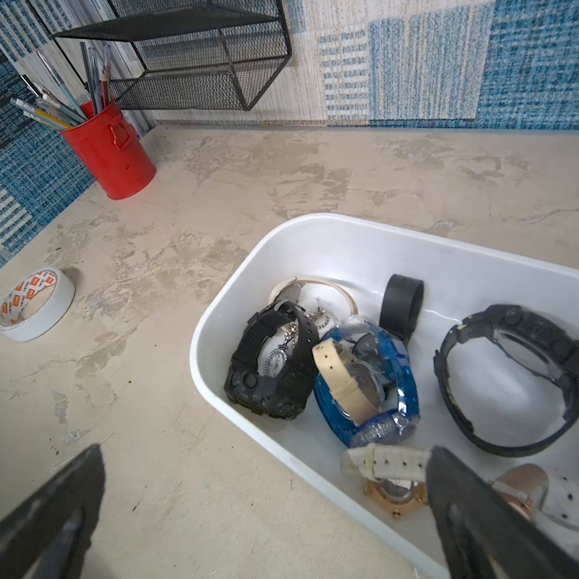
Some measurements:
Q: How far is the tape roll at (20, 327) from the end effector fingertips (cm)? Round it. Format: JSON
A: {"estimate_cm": 40}
